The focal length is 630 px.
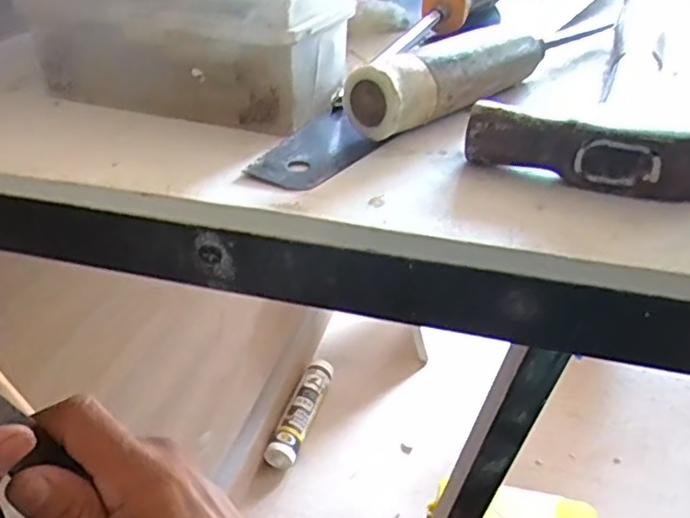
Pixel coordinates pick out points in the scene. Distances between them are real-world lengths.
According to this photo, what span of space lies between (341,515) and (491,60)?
0.856 metres

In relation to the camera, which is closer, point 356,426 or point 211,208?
point 211,208

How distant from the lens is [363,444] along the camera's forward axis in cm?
107.0

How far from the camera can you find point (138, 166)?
21.6 centimetres

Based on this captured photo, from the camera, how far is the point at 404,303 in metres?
0.194

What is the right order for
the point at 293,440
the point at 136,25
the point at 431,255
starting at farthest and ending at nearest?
the point at 293,440
the point at 136,25
the point at 431,255

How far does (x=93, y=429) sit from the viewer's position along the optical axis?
0.929 feet

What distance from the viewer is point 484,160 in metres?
0.217

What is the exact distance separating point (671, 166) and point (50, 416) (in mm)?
268

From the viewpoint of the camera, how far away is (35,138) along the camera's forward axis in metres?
0.236

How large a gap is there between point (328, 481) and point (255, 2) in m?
0.914

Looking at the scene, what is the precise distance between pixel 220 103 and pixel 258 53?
29 millimetres

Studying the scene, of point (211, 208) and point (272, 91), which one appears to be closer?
point (211, 208)

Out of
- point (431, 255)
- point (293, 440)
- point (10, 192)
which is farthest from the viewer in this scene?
point (293, 440)

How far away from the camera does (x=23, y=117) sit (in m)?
0.257

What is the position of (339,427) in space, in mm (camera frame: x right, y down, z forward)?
(-9, 286, 1075)

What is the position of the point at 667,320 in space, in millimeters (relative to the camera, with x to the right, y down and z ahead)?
(87, 17, 171)

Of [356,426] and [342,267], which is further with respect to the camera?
[356,426]

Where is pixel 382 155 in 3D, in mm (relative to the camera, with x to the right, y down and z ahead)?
(14, -38, 231)

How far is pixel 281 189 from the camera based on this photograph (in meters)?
0.202

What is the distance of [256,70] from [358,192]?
66 millimetres

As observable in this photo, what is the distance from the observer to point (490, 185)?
0.209 meters
